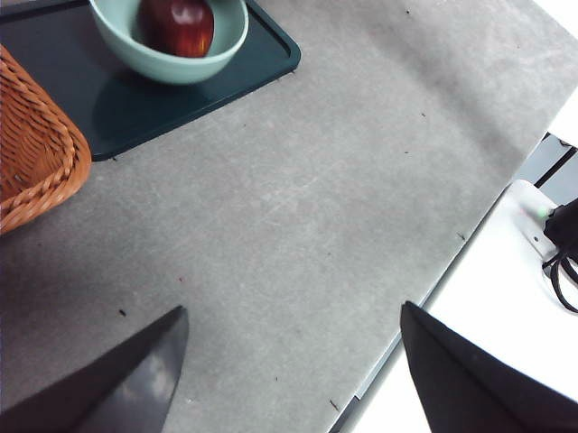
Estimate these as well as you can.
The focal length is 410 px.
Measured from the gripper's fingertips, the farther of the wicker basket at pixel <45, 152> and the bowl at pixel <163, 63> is the bowl.
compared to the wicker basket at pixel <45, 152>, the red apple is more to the right in this shot.
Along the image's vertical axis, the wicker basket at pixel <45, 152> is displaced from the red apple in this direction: down.
